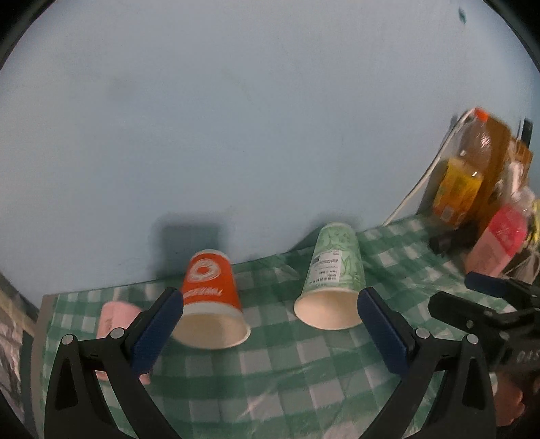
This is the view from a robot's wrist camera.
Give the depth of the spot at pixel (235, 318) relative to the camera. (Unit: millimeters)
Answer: 185
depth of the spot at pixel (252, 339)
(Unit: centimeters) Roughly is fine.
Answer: 22
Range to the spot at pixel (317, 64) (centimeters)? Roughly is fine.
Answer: 16
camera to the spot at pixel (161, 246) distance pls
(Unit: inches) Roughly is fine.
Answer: 10
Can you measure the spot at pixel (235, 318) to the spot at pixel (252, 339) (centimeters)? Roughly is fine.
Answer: 6
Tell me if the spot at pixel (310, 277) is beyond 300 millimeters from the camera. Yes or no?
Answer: no
